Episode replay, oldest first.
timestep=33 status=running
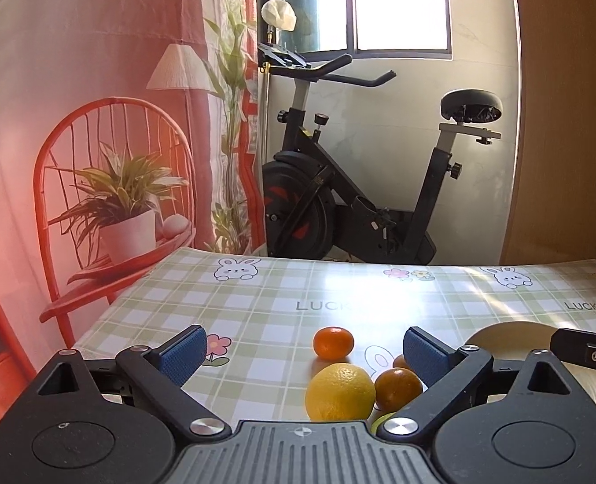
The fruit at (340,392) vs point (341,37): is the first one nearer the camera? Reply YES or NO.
YES
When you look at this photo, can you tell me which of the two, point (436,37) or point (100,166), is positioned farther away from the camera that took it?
point (436,37)
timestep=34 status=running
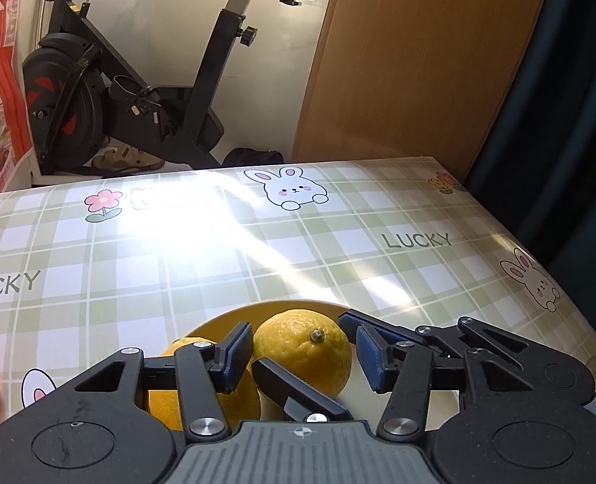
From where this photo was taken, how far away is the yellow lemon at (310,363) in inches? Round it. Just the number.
5
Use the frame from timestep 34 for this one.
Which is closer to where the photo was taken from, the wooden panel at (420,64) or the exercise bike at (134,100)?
wooden panel
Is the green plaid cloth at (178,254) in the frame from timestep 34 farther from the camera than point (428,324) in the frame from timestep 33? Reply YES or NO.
NO
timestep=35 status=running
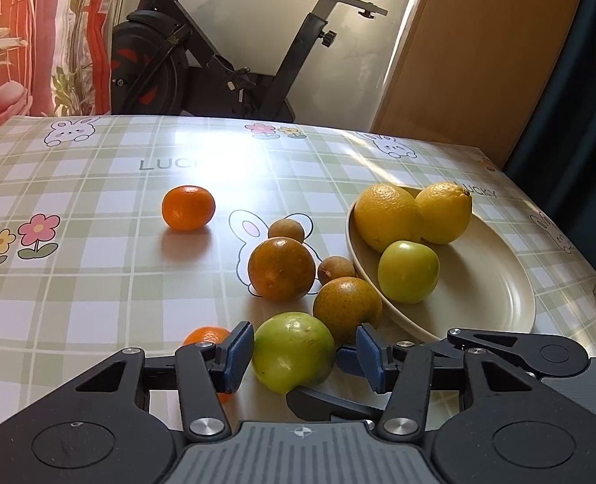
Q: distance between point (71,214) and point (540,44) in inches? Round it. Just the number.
31
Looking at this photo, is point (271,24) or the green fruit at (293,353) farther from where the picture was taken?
point (271,24)
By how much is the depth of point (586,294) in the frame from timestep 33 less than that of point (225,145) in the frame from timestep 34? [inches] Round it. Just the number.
32
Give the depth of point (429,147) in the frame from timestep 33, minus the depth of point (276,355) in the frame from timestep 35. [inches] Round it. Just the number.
42
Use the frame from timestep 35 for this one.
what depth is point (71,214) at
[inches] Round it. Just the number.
9
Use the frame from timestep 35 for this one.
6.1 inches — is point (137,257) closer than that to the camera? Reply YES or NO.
NO
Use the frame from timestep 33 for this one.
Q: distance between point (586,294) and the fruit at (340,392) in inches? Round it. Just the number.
18
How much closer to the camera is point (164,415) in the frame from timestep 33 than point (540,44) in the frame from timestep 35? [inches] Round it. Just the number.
14
